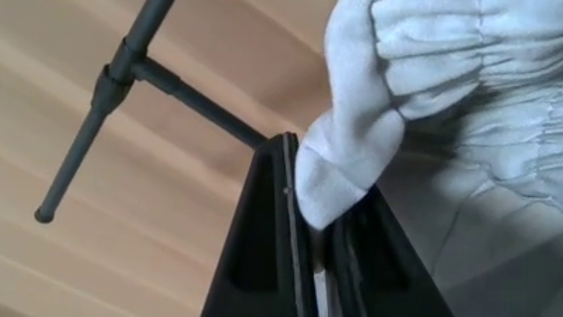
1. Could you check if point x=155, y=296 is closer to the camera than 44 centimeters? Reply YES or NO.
NO
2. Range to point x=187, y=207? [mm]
about 960 millimeters
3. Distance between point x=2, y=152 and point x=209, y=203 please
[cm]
about 40.3 centimeters
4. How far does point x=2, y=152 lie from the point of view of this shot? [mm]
about 855 millimeters
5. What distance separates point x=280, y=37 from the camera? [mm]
about 745 millimeters
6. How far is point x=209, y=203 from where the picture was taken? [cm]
about 96.1 centimeters
